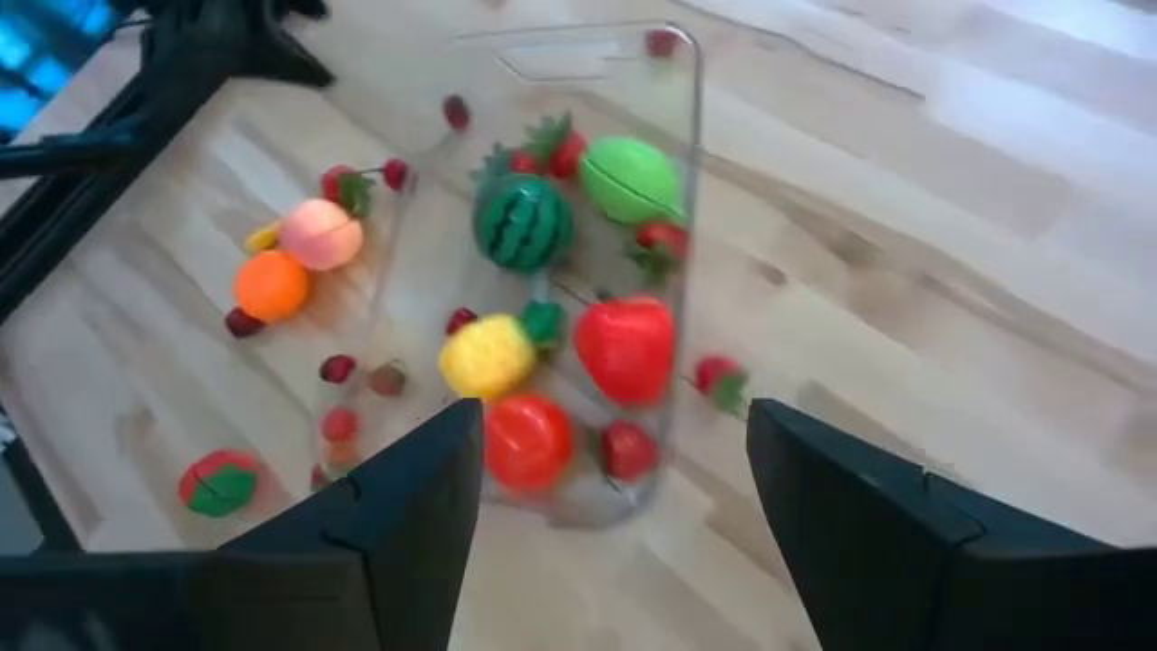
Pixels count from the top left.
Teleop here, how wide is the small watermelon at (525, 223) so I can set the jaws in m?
Roughly 0.059 metres
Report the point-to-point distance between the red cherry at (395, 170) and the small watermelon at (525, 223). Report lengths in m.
Roughly 0.156 metres
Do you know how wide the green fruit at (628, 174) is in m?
Roughly 0.058 metres
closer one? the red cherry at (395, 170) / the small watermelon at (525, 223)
The small watermelon
